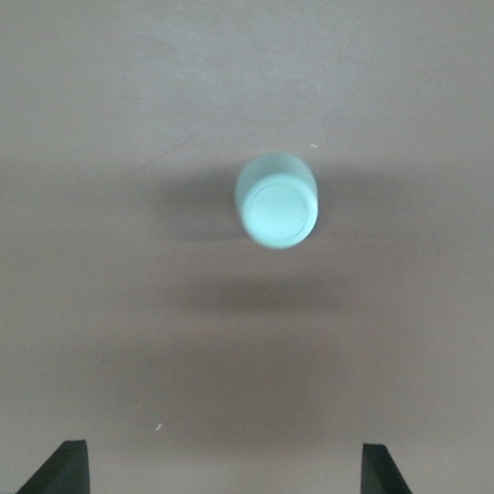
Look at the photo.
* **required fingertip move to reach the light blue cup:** Right 2.5 cm, up 10.1 cm, forward 19.2 cm.
